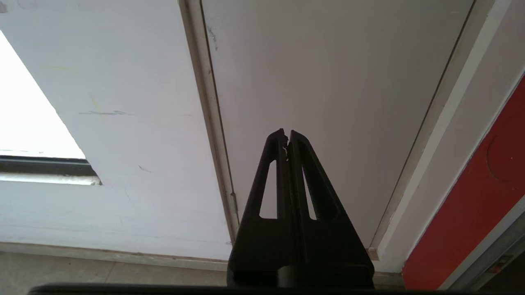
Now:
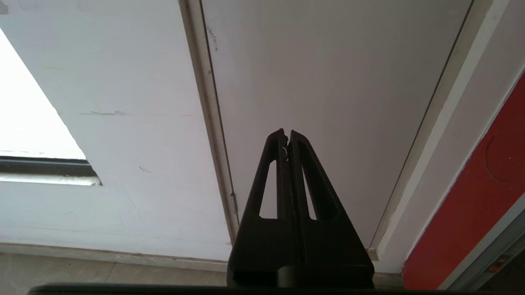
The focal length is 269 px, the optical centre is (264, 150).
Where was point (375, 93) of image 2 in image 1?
[376, 93]
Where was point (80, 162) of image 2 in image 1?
[79, 161]
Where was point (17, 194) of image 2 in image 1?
[17, 194]
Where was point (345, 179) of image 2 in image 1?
[346, 179]
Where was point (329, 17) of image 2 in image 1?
[330, 15]
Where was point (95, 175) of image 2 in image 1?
[95, 175]
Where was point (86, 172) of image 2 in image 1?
[85, 172]
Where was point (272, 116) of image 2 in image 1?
[273, 115]
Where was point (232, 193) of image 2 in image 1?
[232, 193]
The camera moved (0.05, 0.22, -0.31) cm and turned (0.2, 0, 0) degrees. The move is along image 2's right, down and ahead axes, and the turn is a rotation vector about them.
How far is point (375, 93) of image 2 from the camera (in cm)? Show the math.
Same point in image 1: (376, 93)
Lens distortion: small
With the camera's turn undone = (376, 93) rotated by (-0.2, 0, 0) degrees = (376, 94)
Disparity in x = 376 - 375 = 1 px, too small to triangulate
Estimated depth ≈ 60.7 cm
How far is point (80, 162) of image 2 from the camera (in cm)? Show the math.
Same point in image 1: (79, 161)
Lens distortion: small
With the camera's turn undone = (79, 161) rotated by (-0.2, 0, 0) degrees = (79, 162)
Disparity in x = 79 - 80 = -1 px, too small to triangulate
Estimated depth ≈ 94.2 cm
